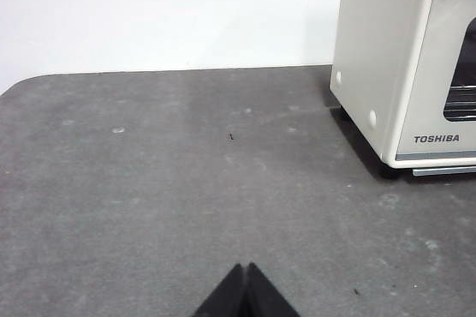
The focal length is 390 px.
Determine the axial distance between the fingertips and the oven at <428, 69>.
217 millimeters along the approach axis.
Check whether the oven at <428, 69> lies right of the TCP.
Yes
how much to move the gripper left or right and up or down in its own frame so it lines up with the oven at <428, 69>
You'd move 144 millimeters right and 45 millimeters up.
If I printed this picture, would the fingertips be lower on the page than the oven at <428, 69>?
Yes.
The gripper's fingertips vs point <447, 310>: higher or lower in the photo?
The gripper's fingertips are higher in the photo.
